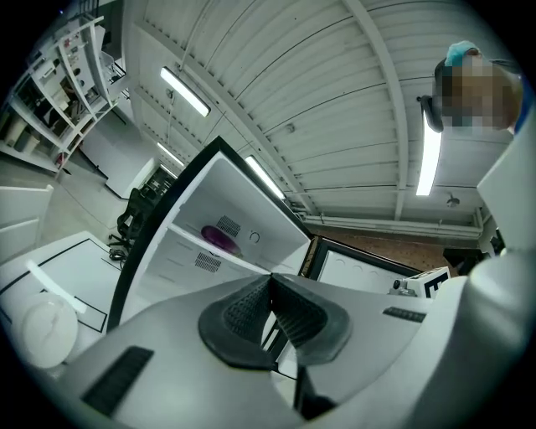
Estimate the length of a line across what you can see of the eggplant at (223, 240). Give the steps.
Physical size ≈ 14.2 cm
Edges: (201, 228), (240, 249)
Apparent size = √((240 − 201)² + (249 − 228)²) = 44 px
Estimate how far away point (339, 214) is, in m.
3.027
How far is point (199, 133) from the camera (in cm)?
260.2
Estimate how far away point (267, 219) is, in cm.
39.7
